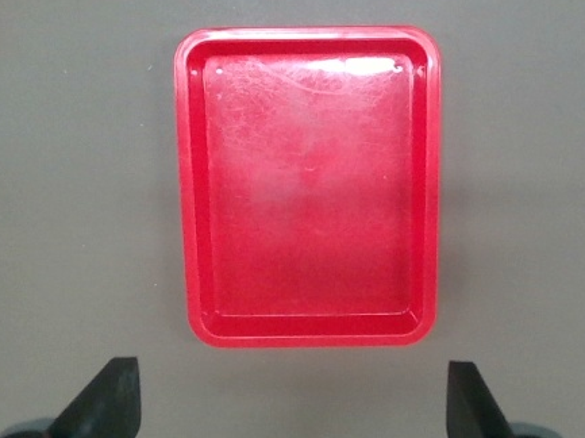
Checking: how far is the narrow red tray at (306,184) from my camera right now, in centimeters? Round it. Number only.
56
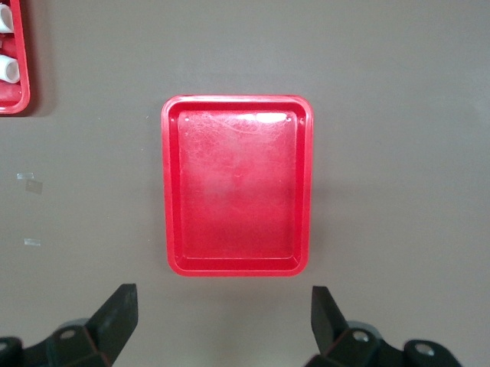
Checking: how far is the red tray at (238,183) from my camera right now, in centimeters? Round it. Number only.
56
